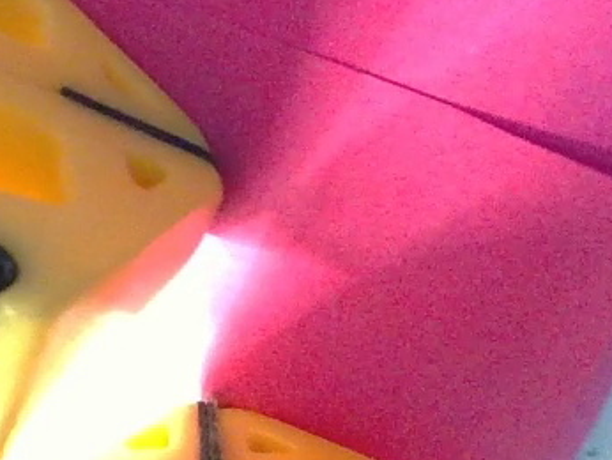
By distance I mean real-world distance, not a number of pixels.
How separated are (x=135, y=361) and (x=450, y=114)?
0.195ft

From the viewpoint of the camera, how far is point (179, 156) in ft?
0.229

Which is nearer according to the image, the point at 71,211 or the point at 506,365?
the point at 71,211

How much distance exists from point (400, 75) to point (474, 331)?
27mm

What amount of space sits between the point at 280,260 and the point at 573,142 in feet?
0.108

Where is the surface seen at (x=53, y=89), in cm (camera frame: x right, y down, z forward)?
(-2.3, -1.3, 5.9)

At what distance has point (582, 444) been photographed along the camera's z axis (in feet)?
0.247

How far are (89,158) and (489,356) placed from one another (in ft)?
0.144

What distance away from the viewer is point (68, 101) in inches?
2.34

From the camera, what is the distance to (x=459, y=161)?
0.066 m

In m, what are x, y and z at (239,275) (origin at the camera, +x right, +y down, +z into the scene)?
(-0.008, 0.005, 0.083)

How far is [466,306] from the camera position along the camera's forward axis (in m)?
0.072

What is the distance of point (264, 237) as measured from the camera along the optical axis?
79mm

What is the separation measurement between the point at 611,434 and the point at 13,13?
0.073 m

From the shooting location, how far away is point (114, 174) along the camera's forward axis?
59 millimetres

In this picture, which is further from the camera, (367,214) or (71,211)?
(367,214)

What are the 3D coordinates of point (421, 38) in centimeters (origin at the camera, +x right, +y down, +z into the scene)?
(1.0, -1.7, 6.2)

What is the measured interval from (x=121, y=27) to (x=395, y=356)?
1.86 inches

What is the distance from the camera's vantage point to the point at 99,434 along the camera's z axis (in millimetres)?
112

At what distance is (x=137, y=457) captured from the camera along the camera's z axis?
75mm
